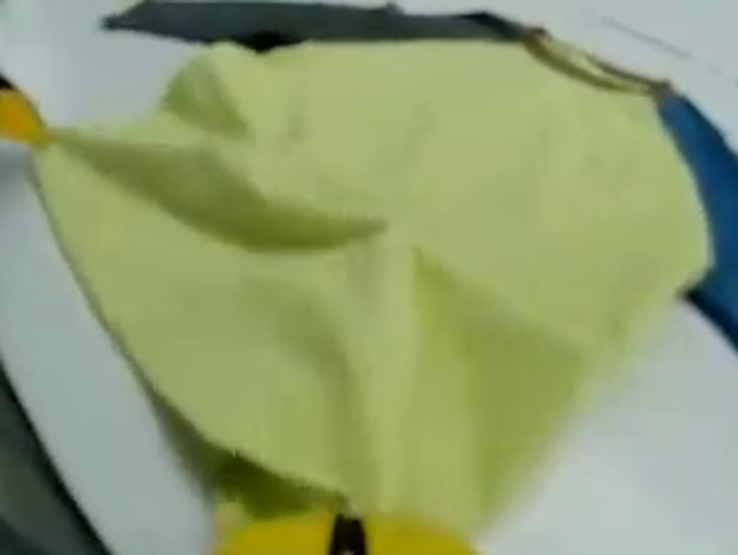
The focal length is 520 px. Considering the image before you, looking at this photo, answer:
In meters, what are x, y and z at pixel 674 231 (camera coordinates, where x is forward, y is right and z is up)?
(0.236, 0.159, 0.023)

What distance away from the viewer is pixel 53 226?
0.258 metres

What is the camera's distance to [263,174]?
25.2 cm

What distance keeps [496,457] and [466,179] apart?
0.500ft

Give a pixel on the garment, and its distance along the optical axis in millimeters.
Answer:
(390, 224), 239 millimeters

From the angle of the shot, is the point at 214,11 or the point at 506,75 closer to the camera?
the point at 506,75

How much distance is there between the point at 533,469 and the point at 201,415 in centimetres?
12.1

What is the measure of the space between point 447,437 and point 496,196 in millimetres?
134

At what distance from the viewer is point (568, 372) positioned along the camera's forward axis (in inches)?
7.24

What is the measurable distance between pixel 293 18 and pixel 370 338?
0.373m

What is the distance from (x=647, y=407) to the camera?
0.181 metres

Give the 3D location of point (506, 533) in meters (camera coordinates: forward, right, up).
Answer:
(0.153, 0.046, -0.085)

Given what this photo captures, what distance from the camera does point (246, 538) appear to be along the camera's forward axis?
92 millimetres

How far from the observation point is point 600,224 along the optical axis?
246 millimetres

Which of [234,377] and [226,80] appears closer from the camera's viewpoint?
[234,377]

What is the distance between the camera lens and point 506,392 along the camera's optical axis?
0.185 m

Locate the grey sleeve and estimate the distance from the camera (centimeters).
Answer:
[266,21], 44.5 centimeters

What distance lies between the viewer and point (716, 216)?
248 millimetres

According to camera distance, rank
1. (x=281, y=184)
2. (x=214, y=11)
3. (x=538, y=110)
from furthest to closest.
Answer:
(x=214, y=11) → (x=538, y=110) → (x=281, y=184)
